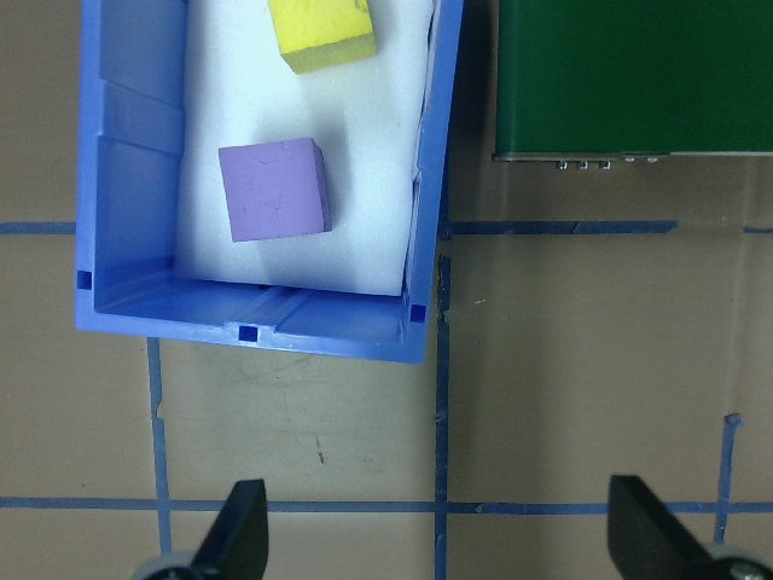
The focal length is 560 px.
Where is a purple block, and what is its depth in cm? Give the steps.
Pixel: (274, 187)
Opposite edges: (269, 143), (281, 237)
Apparent size = sqrt((281 - 269)**2 + (237 - 143)**2) = 95 px
Physical size ~ 5.9 cm
Distance = focal length * physical size / apparent size = 560 * 5.9 / 95 = 34.8 cm
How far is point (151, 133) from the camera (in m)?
0.36
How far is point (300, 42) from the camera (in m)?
0.34
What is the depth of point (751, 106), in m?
0.36
